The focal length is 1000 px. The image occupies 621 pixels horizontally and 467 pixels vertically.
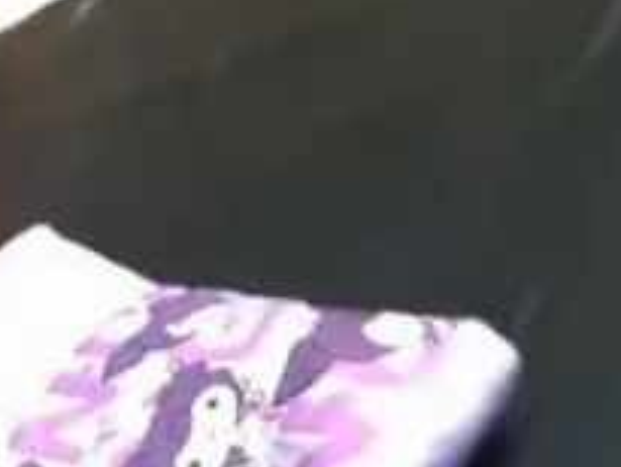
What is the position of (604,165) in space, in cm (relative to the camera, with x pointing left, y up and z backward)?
(-8.6, 1.9, -30.0)

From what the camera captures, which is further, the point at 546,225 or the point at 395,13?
the point at 395,13

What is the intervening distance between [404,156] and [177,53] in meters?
0.249

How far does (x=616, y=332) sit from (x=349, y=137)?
170 millimetres

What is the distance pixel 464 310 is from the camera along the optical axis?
291mm

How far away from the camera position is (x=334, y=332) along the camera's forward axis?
0.836ft

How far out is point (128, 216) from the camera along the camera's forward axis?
18.50 inches

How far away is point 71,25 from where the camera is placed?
0.750 m

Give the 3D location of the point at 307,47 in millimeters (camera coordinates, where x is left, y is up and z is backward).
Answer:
(2, 85, -480)

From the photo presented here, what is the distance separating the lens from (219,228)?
1.347ft

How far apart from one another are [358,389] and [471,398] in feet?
0.087

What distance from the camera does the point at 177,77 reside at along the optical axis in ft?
1.814

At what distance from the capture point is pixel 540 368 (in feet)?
0.847

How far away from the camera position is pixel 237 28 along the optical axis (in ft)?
1.788

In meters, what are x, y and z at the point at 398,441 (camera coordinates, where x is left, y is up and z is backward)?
(-0.021, -0.049, -0.232)

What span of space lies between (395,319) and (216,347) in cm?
5.2

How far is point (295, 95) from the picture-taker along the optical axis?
45.2 centimetres

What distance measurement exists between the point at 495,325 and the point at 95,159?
1.053 ft

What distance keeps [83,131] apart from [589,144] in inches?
13.75
